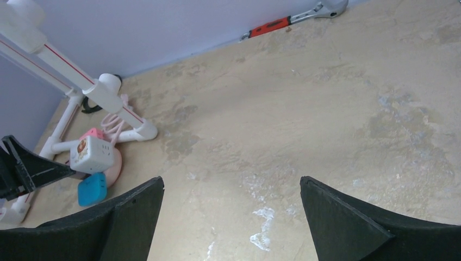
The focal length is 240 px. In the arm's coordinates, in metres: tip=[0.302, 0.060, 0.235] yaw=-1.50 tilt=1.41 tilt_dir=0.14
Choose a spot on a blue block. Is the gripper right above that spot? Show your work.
Blue block: pixel (92, 190)
Going straight down, the gripper lands at: (301, 235)
Error right in the image ≈ -0.387 m
Error up in the image ≈ 0.105 m
Image right, in the arm's axes = (cos(yaw), sin(yaw)) = (cos(-1.50), sin(-1.50)) = (0.071, -0.997)
Image up, in the arm's axes = (-sin(yaw), cos(yaw)) = (0.997, 0.071)
Move = error right × image right + error up × image up = -0.387 × (0.071, -0.997) + 0.105 × (0.997, 0.071) = (0.077, 0.393) m
Target = tip + move = (0.302, 0.060) + (0.077, 0.393) = (0.379, 0.453) m
Distance to move = √(0.077² + 0.393²) = 0.400 m
Lined up (within 0.02 m)? 0.400 ≥ 0.02, so no
